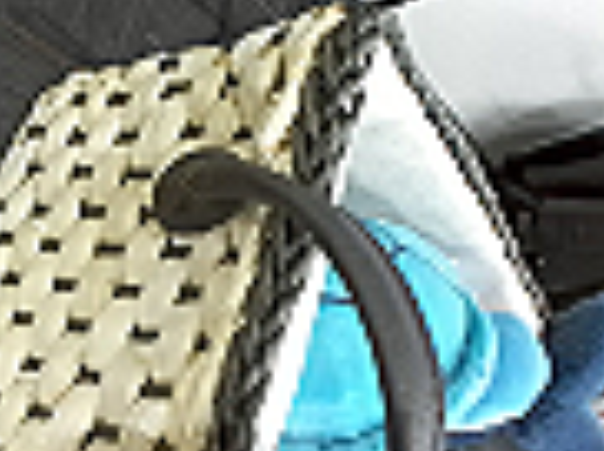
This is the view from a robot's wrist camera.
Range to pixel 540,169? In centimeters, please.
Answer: Roughly 162.2 cm.
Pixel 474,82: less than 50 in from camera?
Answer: No.
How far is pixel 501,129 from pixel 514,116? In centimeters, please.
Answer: Roughly 6.7 cm.
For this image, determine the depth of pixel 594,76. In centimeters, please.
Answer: Roughly 166.2 cm.
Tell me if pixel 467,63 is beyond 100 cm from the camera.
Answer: Yes.
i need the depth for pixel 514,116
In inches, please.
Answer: Roughly 73.0 in.
